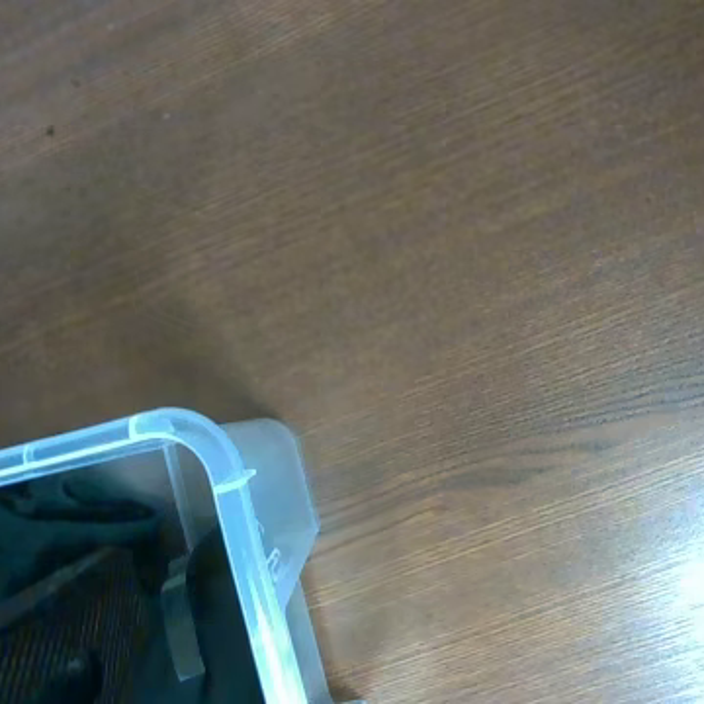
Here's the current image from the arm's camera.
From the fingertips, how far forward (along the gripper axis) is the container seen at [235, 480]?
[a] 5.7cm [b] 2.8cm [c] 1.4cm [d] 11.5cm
[d] 11.5cm
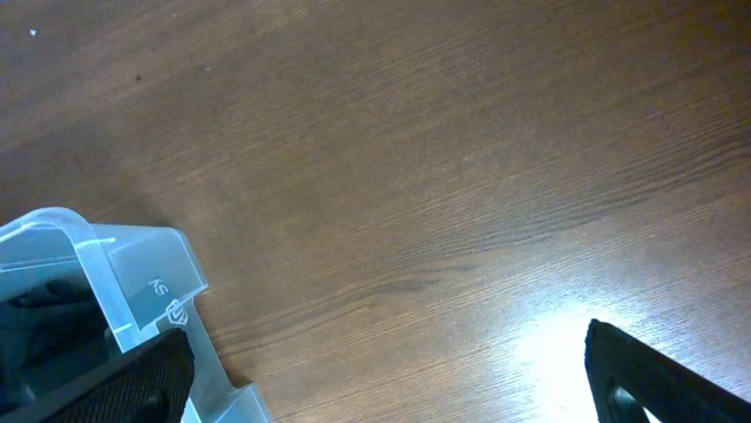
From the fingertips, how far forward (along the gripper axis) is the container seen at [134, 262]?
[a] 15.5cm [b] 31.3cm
[a] 15.5cm
